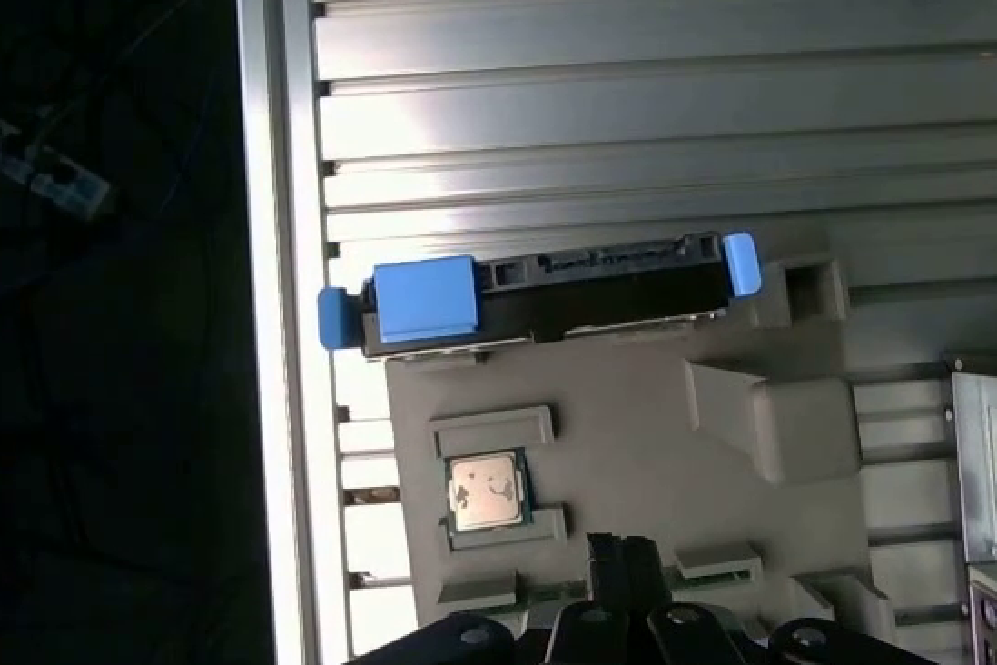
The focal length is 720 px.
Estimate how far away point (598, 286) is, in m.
0.19
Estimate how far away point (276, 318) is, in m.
0.34
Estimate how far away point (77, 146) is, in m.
1.15
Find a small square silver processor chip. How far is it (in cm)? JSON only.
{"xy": [485, 484], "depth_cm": 33.0}
